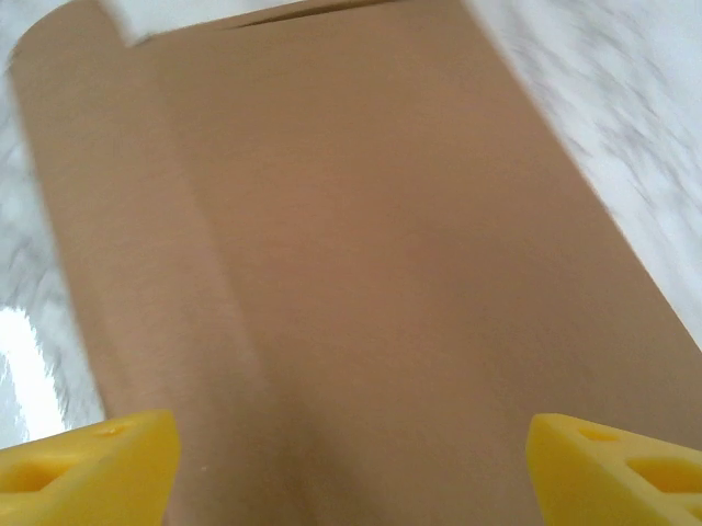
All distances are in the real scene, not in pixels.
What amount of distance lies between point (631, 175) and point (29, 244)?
328mm

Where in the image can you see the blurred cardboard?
[362,219]

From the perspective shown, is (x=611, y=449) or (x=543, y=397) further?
(x=543, y=397)

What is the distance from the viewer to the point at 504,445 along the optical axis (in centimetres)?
15.7

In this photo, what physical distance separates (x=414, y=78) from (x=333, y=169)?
0.064 m

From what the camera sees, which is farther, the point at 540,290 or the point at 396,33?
the point at 396,33

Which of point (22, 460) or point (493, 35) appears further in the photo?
point (493, 35)

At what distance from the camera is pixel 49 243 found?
19.6 centimetres

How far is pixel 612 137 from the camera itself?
0.270 meters

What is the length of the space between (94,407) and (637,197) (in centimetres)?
30.6

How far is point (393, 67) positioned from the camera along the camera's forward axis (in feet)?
0.665

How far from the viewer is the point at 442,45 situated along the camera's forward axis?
211 mm

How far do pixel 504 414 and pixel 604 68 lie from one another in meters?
0.256

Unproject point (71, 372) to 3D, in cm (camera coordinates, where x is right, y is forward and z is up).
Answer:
(-11.7, 18.0, -4.4)

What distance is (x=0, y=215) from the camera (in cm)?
19.7

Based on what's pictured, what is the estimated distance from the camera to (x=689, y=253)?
0.249 meters

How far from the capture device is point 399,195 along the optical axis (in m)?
0.183

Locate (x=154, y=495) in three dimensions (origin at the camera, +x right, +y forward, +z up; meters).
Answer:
(-0.039, 0.084, -0.045)
